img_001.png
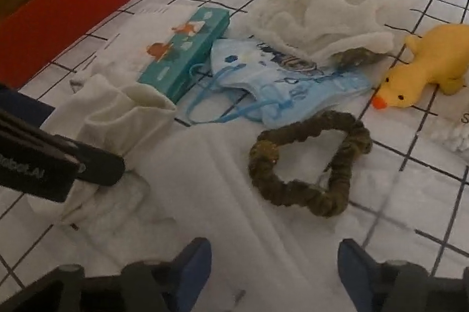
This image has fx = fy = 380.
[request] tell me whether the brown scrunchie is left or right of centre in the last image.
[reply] Right
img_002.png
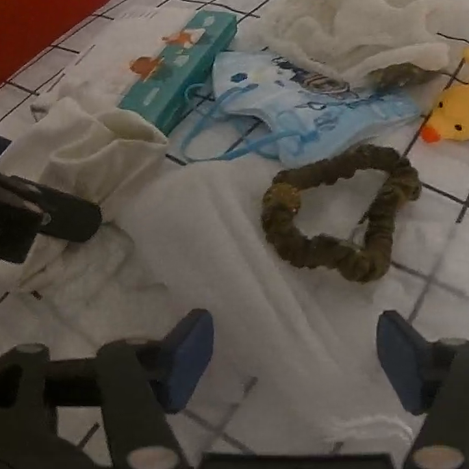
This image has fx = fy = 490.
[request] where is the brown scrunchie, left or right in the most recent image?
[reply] Right
